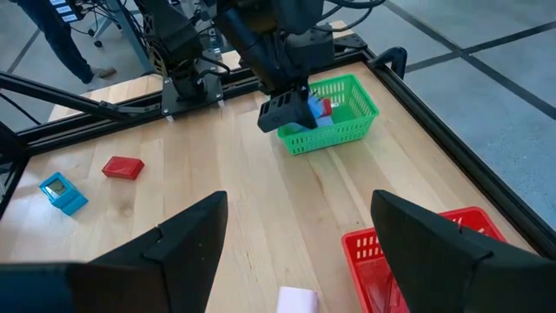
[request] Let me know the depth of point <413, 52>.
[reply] ~2012 millimeters
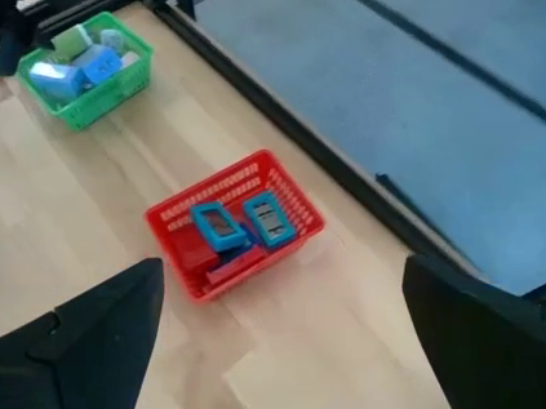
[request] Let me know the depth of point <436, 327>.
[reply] ~93 millimeters
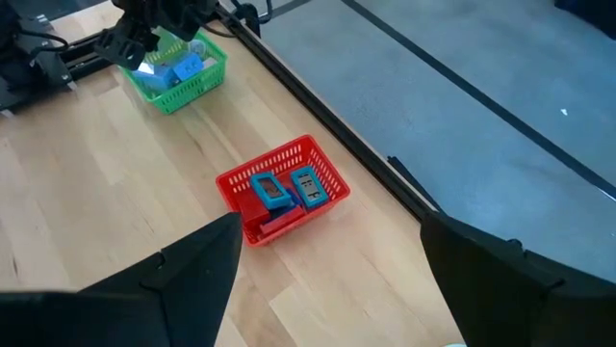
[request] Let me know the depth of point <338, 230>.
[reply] ~454 millimeters
